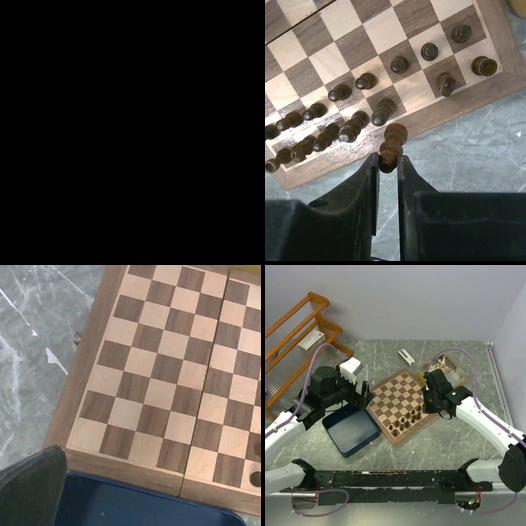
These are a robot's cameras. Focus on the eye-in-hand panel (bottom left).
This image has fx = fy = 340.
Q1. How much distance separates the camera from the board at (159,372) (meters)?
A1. 0.376

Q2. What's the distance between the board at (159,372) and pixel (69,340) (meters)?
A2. 0.117

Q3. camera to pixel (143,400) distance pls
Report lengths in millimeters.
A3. 365

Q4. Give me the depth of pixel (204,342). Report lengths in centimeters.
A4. 38.7

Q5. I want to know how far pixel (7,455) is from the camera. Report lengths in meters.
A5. 0.374

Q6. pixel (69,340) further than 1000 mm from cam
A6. No.

